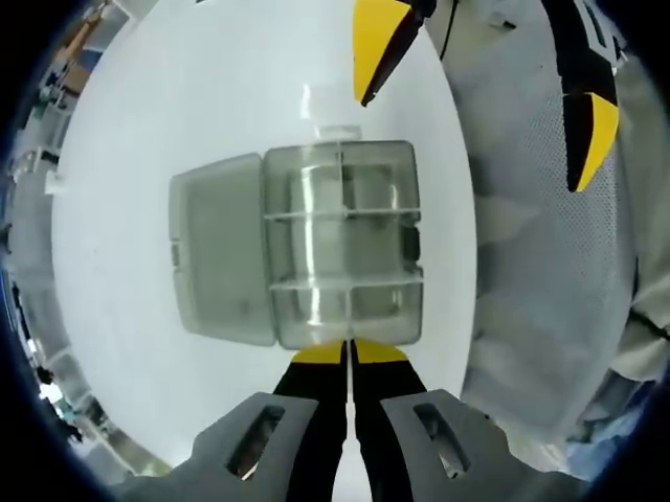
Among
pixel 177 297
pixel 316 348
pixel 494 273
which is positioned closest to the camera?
pixel 316 348

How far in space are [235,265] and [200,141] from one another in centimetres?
15.4

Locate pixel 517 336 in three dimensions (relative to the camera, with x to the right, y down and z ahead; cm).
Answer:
(20.8, 11.1, 18.9)

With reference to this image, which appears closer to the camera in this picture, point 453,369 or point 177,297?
point 177,297

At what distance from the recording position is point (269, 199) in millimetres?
176

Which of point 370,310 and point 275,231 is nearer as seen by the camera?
point 275,231

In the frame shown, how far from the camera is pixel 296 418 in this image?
0.049 meters

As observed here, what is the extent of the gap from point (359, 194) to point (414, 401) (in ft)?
0.582

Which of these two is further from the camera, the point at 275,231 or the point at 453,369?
the point at 453,369

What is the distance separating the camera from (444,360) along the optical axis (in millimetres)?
213

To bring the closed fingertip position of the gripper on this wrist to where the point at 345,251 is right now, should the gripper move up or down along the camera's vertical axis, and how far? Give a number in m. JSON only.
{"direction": "up", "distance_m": 0.044}

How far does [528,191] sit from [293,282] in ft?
0.887

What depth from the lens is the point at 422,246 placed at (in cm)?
20.6

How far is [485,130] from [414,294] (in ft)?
0.675

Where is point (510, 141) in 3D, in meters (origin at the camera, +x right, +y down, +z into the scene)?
(0.188, -0.116, 0.181)

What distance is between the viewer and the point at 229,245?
0.625ft

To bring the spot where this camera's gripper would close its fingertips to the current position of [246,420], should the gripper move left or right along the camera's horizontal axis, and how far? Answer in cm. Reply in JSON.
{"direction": "left", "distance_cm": 2.6}

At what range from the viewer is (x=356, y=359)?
0.085 metres

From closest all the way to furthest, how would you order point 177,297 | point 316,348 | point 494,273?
1. point 316,348
2. point 177,297
3. point 494,273

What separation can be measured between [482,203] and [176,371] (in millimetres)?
463

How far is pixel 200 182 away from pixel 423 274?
9.54 inches

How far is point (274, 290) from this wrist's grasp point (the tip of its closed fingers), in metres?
0.083

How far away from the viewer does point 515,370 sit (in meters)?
0.171

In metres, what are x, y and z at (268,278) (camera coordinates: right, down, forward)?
(-0.064, 0.029, 0.178)

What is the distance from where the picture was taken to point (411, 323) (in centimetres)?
18.4

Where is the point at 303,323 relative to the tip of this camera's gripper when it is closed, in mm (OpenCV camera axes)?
(-37, 25, 75)

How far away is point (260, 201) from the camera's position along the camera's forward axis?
7.05 inches
